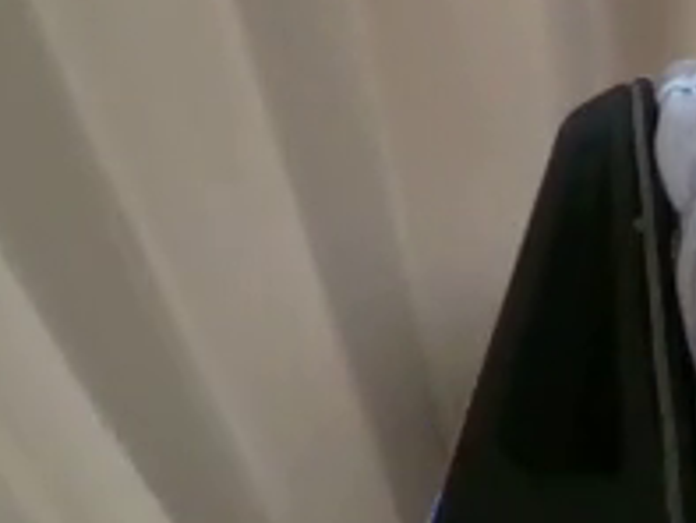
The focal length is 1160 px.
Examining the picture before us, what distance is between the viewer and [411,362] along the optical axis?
3.360 feet

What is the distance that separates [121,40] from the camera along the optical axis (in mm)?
752

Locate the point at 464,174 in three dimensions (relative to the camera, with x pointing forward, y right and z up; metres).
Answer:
(0.910, 0.091, 0.071)

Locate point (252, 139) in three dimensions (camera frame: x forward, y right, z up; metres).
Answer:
(0.788, -0.062, 0.084)

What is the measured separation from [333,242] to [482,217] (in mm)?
134

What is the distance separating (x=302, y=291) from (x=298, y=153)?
122mm

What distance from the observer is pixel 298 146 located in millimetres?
810

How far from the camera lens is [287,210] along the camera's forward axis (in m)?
0.829

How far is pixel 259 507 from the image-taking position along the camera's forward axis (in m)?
1.091

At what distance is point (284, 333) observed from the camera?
0.921 m

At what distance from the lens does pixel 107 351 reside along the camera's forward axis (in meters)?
0.880

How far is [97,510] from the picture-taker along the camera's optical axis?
0.968 metres

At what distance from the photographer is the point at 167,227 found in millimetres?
860

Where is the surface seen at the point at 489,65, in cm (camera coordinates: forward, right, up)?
(84.6, 10.3, 14.8)

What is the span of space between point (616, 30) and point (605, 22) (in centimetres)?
1.4
